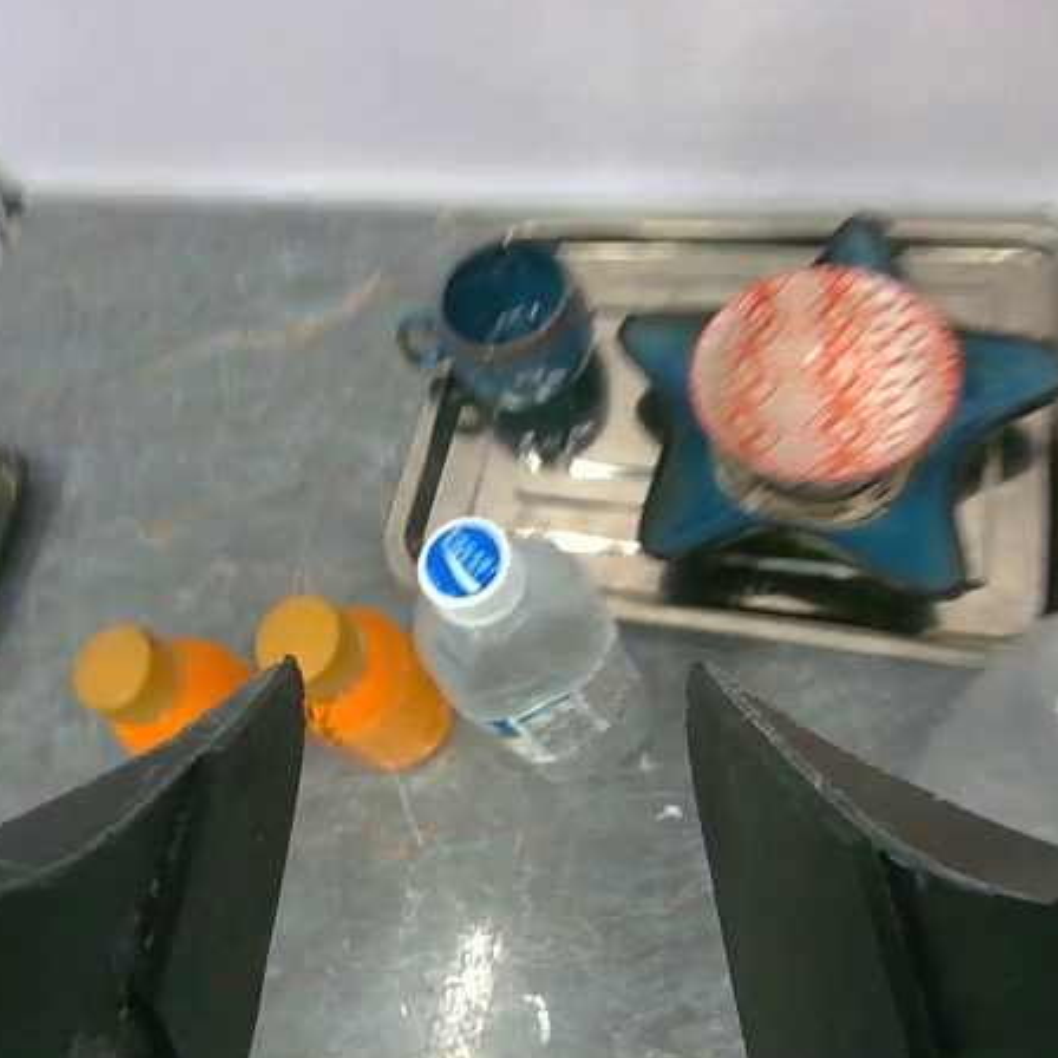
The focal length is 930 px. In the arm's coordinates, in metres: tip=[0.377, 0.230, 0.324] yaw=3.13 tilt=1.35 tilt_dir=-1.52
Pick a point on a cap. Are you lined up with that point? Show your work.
Cap: at (473, 579)
Where the gripper would land if lowered vertically: (682, 909)
Offset right in the image: about -0.036 m
Offset up in the image: about 0.073 m
Image right, in the arm's axes = (cos(yaw), sin(yaw)) = (cos(3.13), sin(3.13)) = (-1.000, 0.012)
Image up, in the arm's axes = (-sin(yaw), cos(yaw)) = (-0.012, -1.000)
Move = offset right * image right + offset up * image up = -0.036 * (-1.000, 0.012) + 0.073 * (-0.012, -1.000) = (0.035, -0.073) m
Goal = tip + move = (0.377, 0.230) + (0.035, -0.073) = (0.412, 0.157) m
Length of the move = sqrt(0.035^2 + (-0.073)^2) = 0.081 m
Lined up (within 0.02 m)? 0.081 >= 0.02, so no
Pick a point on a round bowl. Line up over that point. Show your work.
Round bowl: at (830, 369)
Where the gripper would land if lowered vertically: (682, 909)
Offset right in the image: about 0.102 m
Offset up in the image: about 0.251 m
Image right, in the arm's axes = (cos(yaw), sin(yaw)) = (cos(3.13), sin(3.13)) = (-1.000, 0.012)
Image up, in the arm's axes = (-sin(yaw), cos(yaw)) = (-0.012, -1.000)
Move = offset right * image right + offset up * image up = 0.102 * (-1.000, 0.012) + 0.251 * (-0.012, -1.000) = (-0.105, -0.250) m
Goal = tip + move = (0.377, 0.230) + (-0.105, -0.250) = (0.272, -0.020) m
Length of the move = sqrt((-0.105)^2 + (-0.250)^2) = 0.271 m
Lined up already (within 0.02 m)? 0.271 >= 0.02, so no
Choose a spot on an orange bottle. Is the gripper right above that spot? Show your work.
Orange bottle: at (379, 704)
Where the gripper would land if lowered vertically: (682, 909)
Offset right in the image: about -0.115 m
Offset up in the image: about 0.080 m
Image right, in the arm's axes = (cos(yaw), sin(yaw)) = (cos(3.13), sin(3.13)) = (-1.000, 0.012)
Image up, in the arm's axes = (-sin(yaw), cos(yaw)) = (-0.012, -1.000)
Move = offset right * image right + offset up * image up = -0.115 * (-1.000, 0.012) + 0.080 * (-0.012, -1.000) = (0.114, -0.081) m
Goal = tip + move = (0.377, 0.230) + (0.114, -0.081) = (0.491, 0.149) m
Length of the move = sqrt(0.114^2 + (-0.081)^2) = 0.140 m
Lined up (within 0.02 m)? 0.140 >= 0.02, so no
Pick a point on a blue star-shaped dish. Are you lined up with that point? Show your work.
Blue star-shaped dish: at (908, 546)
Where the gripper would land if lowered vertically: (682, 909)
Offset right in the image: about 0.118 m
Offset up in the image: about 0.145 m
Image right, in the arm's axes = (cos(yaw), sin(yaw)) = (cos(3.13), sin(3.13)) = (-1.000, 0.012)
Image up, in the arm's axes = (-sin(yaw), cos(yaw)) = (-0.012, -1.000)
Move = offset right * image right + offset up * image up = 0.118 * (-1.000, 0.012) + 0.145 * (-0.012, -1.000) = (-0.120, -0.144) m
Goal = tip + move = (0.377, 0.230) + (-0.120, -0.144) = (0.257, 0.086) m
Length of the move = sqrt((-0.120)^2 + (-0.144)^2) = 0.187 m
Lined up (within 0.02 m)? 0.187 >= 0.02, so no
